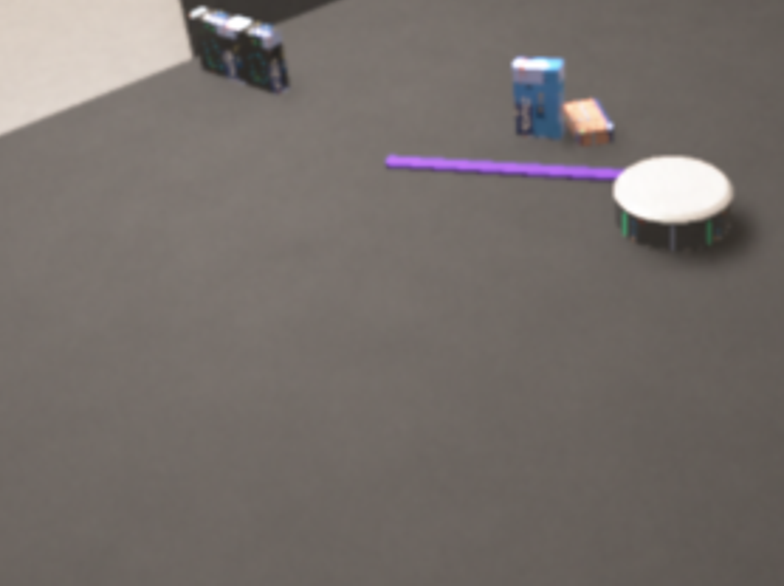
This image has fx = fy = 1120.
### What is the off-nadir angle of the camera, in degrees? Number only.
52

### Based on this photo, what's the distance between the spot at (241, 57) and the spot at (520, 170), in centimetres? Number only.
34.3

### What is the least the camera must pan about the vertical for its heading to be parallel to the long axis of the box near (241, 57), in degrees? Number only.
44

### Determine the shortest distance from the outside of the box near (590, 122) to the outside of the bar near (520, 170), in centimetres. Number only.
3.9

